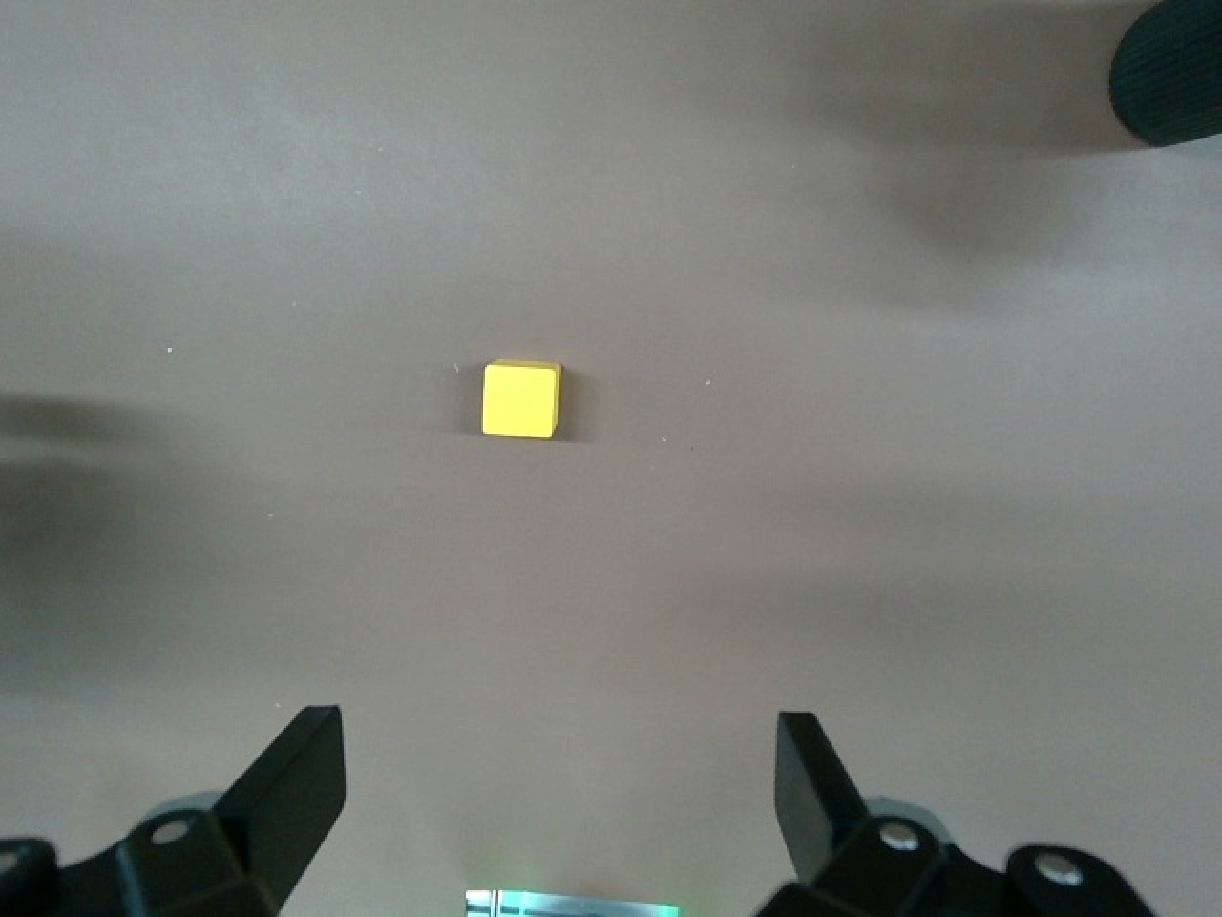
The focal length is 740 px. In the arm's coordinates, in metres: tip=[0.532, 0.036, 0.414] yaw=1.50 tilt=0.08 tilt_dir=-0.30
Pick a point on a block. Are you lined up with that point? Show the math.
Block: pixel (520, 386)
Spot straight below the gripper: (606, 433)
Error right in the picture: about -0.058 m
Error up in the picture: about 0.042 m
Picture right, in the arm's axes = (cos(yaw), sin(yaw)) = (cos(1.50), sin(1.50)) = (0.071, 0.997)
Picture up, in the arm's axes = (-sin(yaw), cos(yaw)) = (-0.997, 0.071)
Move = error right * picture right + error up * picture up = -0.058 * (0.071, 0.997) + 0.042 * (-0.997, 0.071) = (-0.046, -0.055) m
Target = tip + move = (0.532, 0.036) + (-0.046, -0.055) = (0.486, -0.019) m
Distance to move = sqrt((-0.046)^2 + (-0.055)^2) = 0.072 m
Lined up (within 0.02 m)? 0.072 >= 0.02, so no
